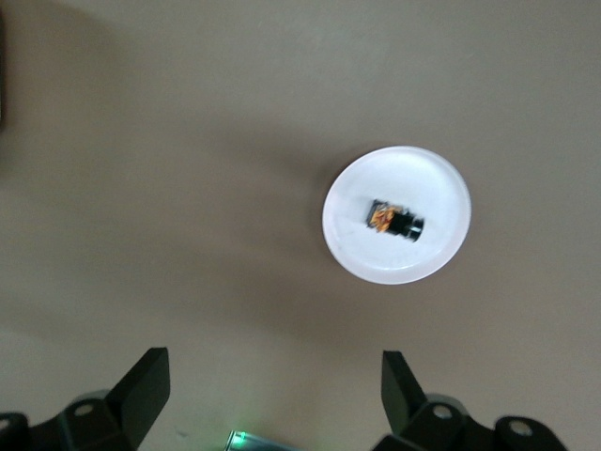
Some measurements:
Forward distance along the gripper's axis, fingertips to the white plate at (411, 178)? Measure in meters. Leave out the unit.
0.300
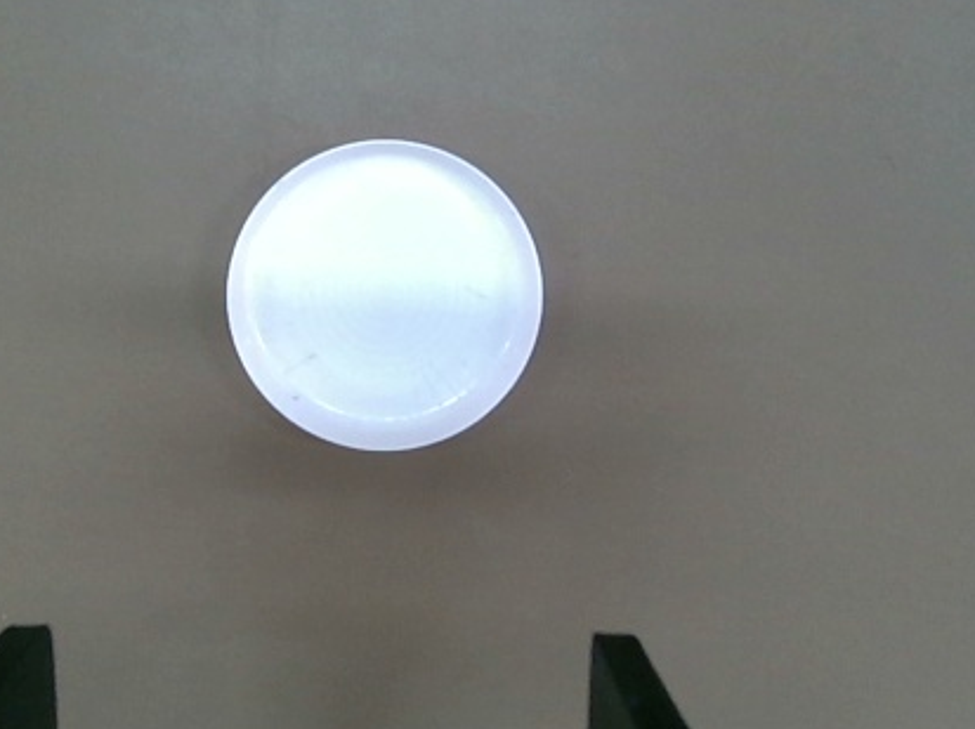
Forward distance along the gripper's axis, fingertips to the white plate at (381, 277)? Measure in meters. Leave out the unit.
0.386
